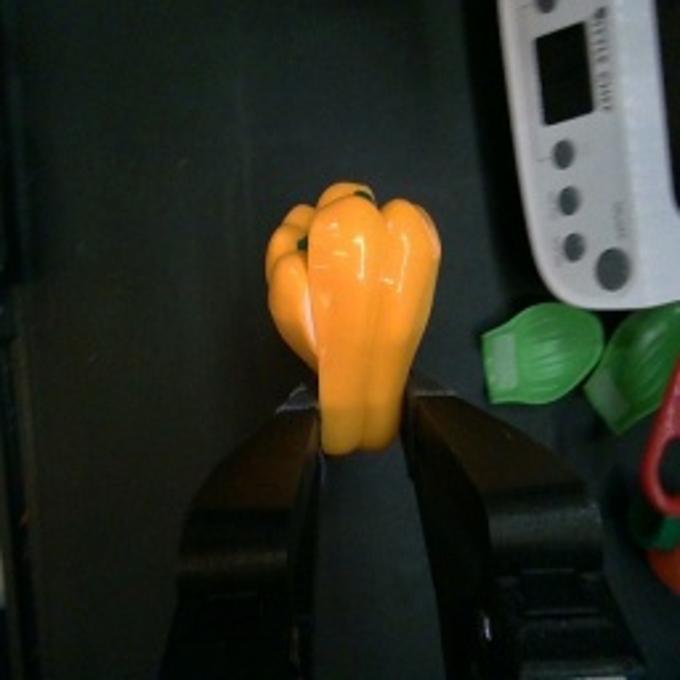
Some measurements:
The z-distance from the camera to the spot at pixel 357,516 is 0.20 metres.
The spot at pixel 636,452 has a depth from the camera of 0.21 metres.
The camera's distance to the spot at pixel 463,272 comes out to 0.20 metres.
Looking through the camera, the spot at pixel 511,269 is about 0.20 metres away.
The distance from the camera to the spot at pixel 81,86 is 0.19 metres.
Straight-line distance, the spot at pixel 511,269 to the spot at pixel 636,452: 0.09 metres.
